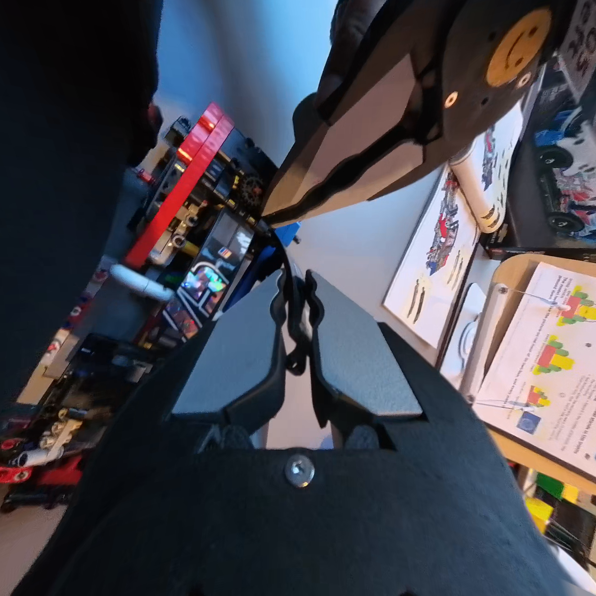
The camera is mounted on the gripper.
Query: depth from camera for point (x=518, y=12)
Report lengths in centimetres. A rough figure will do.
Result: 10 cm
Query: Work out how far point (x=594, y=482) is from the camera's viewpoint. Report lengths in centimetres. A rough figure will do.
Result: 37 cm
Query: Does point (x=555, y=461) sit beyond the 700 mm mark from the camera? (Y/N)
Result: N
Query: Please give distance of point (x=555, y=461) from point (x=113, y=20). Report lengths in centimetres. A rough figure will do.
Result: 65 cm
